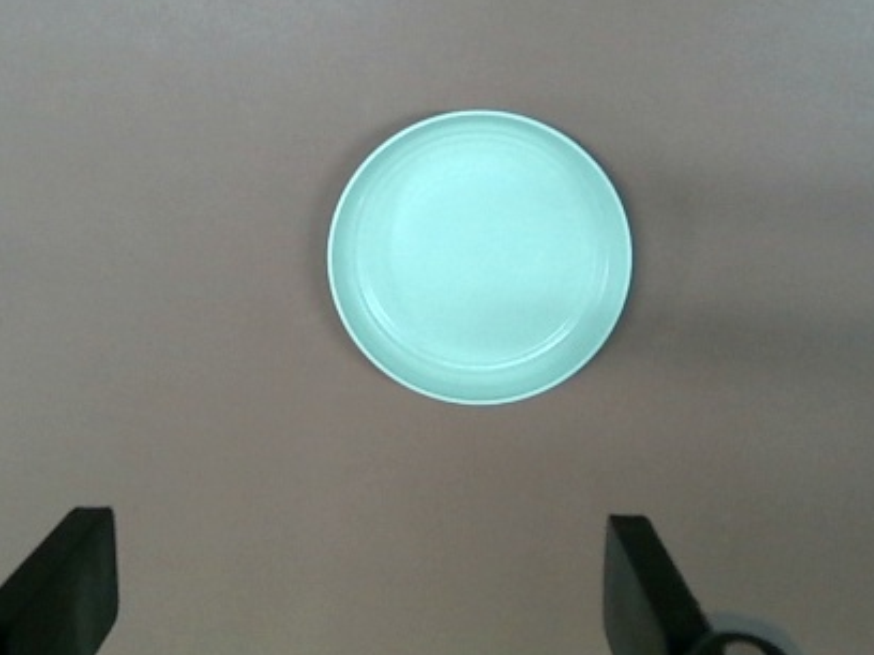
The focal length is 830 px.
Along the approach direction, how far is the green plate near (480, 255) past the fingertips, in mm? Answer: The green plate near (480, 255) is 404 mm ahead.
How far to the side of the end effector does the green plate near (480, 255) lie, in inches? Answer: 2.1 in to the right, roughly.
